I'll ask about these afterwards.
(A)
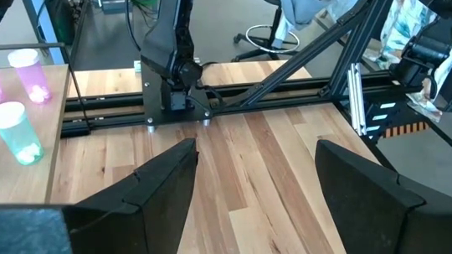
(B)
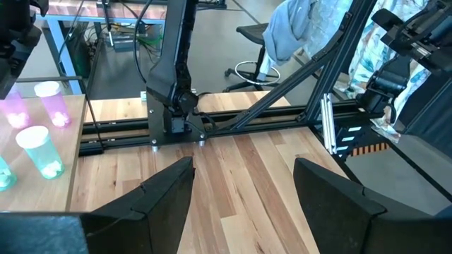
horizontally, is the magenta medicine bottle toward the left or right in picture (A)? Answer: Left.
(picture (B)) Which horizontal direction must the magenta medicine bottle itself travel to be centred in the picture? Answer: Right.
